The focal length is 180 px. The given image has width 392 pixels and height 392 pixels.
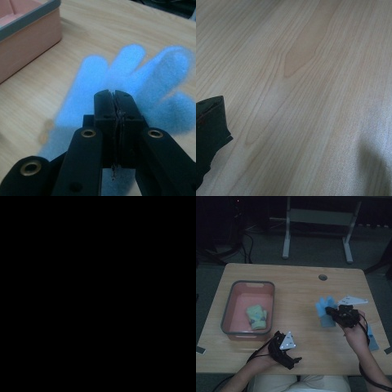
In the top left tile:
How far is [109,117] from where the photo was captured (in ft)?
0.269

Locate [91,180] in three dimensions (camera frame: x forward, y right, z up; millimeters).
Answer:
(49, -2, -23)

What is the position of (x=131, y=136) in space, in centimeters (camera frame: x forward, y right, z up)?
(7.9, 1.5, -1.7)

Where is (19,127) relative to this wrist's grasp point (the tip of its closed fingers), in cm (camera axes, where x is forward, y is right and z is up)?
(13.8, -11.9, -3.6)

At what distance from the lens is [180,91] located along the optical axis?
0.951 ft

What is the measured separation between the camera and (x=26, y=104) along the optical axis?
275mm

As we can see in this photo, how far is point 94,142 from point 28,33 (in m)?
0.278

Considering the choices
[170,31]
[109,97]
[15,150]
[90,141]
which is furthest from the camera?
[170,31]

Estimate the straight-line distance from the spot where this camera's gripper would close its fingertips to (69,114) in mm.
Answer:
156

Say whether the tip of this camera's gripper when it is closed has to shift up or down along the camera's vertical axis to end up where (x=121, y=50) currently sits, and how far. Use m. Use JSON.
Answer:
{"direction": "up", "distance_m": 0.099}

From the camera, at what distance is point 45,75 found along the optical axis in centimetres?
31.2

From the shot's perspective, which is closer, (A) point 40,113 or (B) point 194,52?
(A) point 40,113

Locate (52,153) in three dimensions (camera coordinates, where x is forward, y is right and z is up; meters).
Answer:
(0.229, -0.060, -0.072)

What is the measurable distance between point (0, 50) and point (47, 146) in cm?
16.0

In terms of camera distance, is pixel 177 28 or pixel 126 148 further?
pixel 177 28

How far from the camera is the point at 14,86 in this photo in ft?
0.972

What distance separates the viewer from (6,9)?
0.415 meters

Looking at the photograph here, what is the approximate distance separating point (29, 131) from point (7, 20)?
0.309m

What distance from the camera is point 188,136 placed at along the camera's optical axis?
24.4 cm

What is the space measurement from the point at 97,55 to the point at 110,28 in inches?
3.78

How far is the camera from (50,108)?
0.890 ft

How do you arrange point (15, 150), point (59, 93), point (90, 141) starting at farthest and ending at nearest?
point (59, 93), point (15, 150), point (90, 141)

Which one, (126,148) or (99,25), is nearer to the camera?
(126,148)

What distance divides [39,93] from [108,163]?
23.1cm

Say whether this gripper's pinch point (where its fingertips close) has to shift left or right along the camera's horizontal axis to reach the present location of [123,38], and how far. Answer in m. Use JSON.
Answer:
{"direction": "right", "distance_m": 0.048}

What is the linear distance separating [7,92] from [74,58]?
13.3 cm

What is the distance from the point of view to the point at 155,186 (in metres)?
0.063
